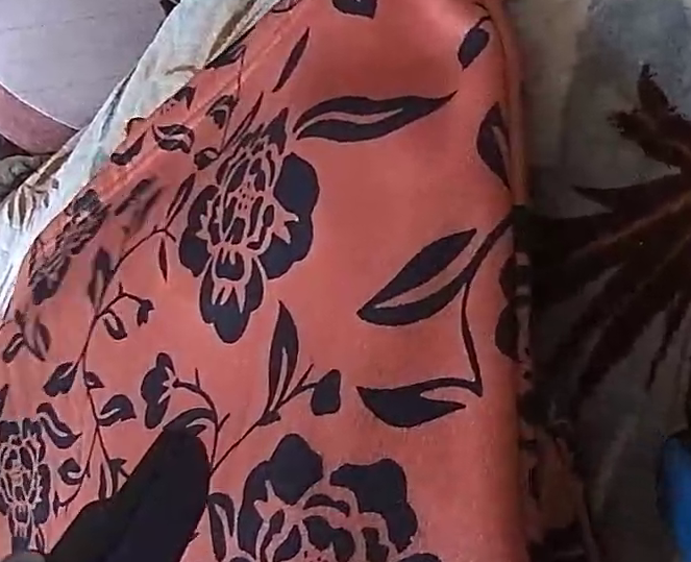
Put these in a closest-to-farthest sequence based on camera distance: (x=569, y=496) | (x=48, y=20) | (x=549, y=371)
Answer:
1. (x=569, y=496)
2. (x=549, y=371)
3. (x=48, y=20)

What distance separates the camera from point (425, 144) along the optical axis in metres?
0.146

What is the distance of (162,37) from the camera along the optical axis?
1.402 feet

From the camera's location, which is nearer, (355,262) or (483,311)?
(483,311)

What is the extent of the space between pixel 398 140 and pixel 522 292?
5.1cm

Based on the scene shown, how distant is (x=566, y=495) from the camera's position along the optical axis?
0.117 m

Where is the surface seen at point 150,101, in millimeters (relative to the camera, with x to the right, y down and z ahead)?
(-127, -112, 386)

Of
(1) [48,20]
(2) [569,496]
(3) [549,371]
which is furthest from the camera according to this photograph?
(1) [48,20]

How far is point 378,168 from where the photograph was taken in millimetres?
153

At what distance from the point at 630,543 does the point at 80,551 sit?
10.0 cm

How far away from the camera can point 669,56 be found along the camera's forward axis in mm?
132

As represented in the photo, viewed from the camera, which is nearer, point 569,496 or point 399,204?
point 569,496

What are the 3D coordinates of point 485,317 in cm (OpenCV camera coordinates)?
(2.7, 0.7, 12.4)

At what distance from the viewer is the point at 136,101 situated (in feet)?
1.392

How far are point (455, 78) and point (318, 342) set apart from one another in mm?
71

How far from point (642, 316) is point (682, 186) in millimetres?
30

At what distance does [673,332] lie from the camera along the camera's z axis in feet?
0.385

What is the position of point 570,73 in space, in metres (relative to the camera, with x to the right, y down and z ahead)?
(0.058, -0.054, 0.154)

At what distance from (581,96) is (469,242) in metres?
0.055

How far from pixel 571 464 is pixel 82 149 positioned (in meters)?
0.491

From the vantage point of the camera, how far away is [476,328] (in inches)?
4.89

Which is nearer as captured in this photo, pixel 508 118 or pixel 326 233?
pixel 508 118

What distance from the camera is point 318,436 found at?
0.464 ft
